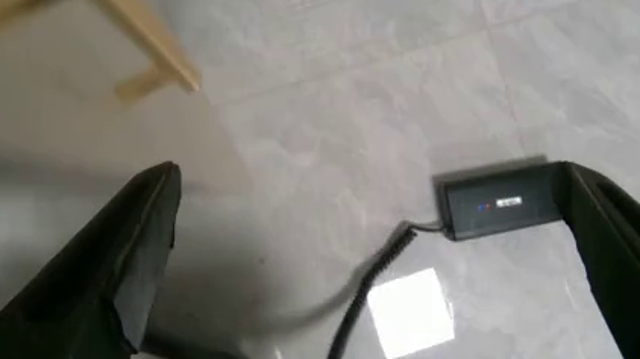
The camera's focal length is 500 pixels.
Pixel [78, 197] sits thirty-two inches from the camera.
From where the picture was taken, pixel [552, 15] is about thirty-four inches away.
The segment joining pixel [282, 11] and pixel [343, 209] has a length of fourteen inches.
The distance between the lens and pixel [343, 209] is thirty-three inches.
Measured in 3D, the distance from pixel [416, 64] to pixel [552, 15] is ten inches.
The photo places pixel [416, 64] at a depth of thirty-three inches.
